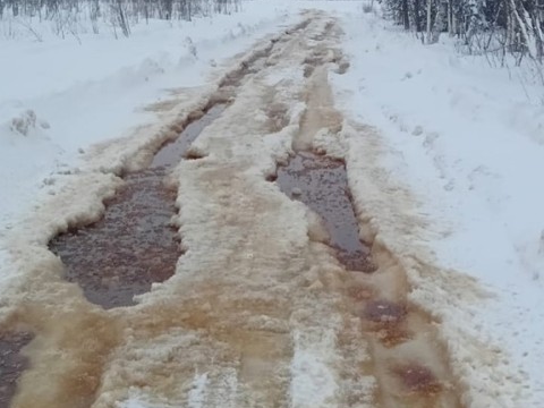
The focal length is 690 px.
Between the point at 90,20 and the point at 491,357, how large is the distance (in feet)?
111

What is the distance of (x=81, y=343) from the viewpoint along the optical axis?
457cm

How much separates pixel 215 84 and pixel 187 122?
408 cm

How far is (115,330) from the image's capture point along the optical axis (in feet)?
15.5

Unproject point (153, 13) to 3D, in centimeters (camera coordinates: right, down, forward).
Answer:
(-719, -1159, 4120)

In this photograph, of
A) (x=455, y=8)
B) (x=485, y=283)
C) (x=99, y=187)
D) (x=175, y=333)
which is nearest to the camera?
(x=175, y=333)

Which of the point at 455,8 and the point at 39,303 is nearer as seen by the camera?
the point at 39,303

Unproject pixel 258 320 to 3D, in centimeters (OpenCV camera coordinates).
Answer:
(-9, 82, 484)

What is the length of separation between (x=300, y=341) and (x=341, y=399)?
687 millimetres

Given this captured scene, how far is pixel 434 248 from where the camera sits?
6238 millimetres

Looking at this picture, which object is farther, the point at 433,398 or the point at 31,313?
the point at 31,313

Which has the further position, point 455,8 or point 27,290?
point 455,8

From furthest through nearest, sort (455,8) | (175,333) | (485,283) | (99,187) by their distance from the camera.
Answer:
(455,8), (99,187), (485,283), (175,333)

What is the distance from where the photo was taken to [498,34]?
2253 cm

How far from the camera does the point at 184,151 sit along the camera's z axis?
32.6 feet

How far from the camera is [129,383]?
4.01 meters

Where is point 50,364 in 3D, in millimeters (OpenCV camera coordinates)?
(-1414, 1023, 4319)

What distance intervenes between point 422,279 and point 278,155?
4183 millimetres

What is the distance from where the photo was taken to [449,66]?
16.2m

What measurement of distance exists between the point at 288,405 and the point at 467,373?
1.14 m

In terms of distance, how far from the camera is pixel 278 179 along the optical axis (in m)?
8.59

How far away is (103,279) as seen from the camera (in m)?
5.71

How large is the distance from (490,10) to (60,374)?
25186mm
